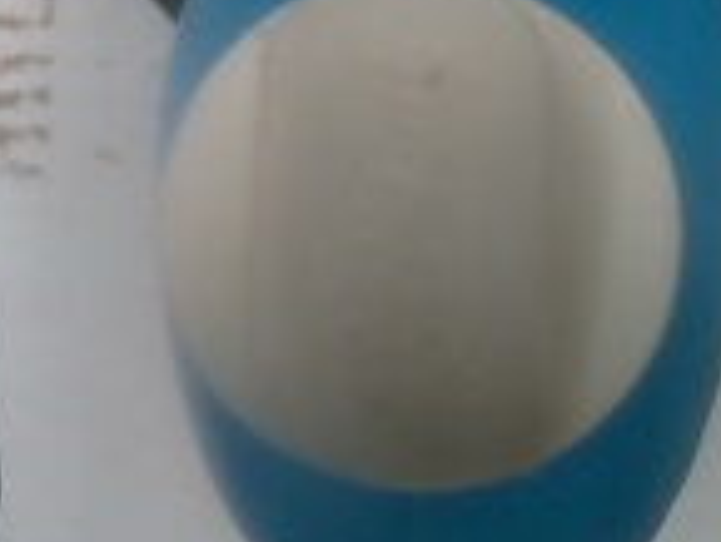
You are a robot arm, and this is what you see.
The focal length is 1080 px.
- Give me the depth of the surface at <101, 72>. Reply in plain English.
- It's roughly 323mm from the lens.
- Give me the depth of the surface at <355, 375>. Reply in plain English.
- It's roughly 95mm from the lens.
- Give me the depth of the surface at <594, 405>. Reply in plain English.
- It's roughly 95mm from the lens.
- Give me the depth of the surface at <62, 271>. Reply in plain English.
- It's roughly 333mm from the lens.
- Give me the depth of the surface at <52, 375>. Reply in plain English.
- It's roughly 338mm from the lens.
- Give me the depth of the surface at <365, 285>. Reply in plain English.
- It's roughly 92mm from the lens.
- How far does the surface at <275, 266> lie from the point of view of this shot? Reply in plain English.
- 93mm.
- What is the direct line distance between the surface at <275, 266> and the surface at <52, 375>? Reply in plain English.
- roughly 263mm
